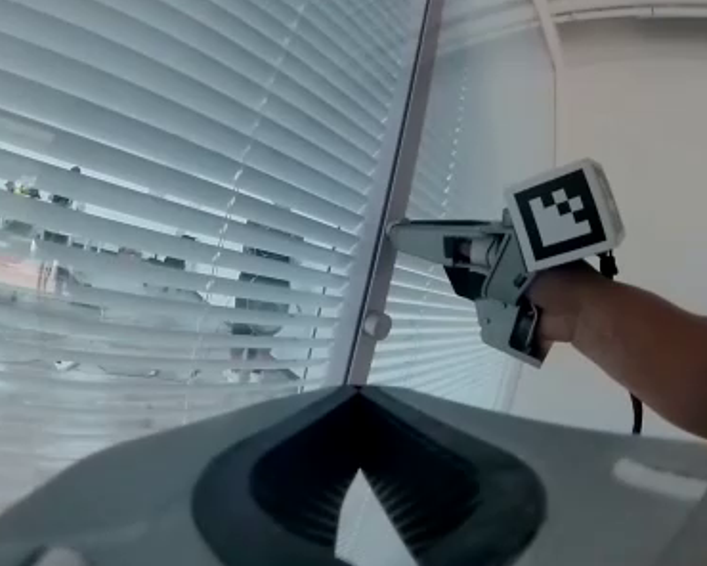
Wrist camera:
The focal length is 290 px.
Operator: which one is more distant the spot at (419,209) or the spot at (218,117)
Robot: the spot at (419,209)
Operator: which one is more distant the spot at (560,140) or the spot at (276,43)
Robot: the spot at (560,140)
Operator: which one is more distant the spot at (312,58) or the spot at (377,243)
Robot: the spot at (377,243)
